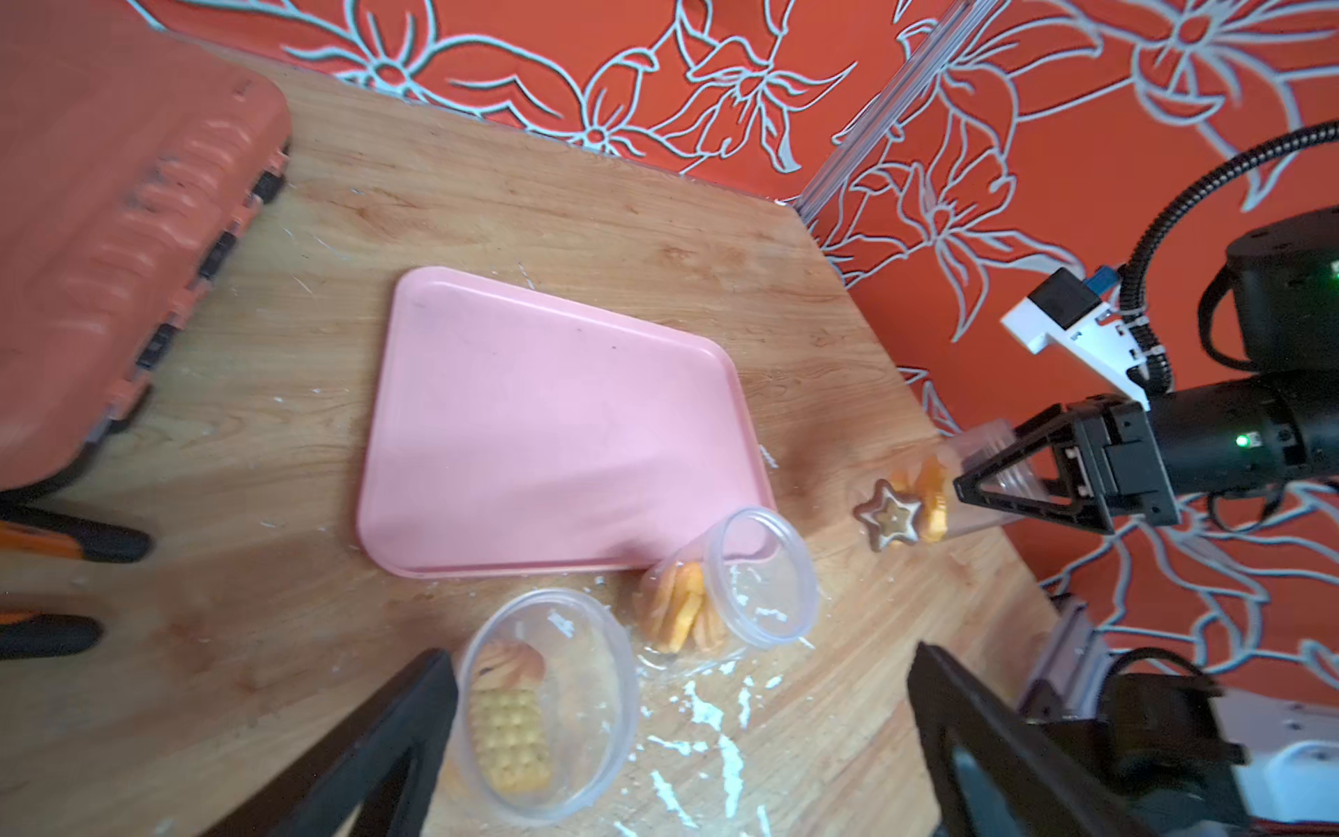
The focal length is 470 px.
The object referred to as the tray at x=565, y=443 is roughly 0.316 metres long.
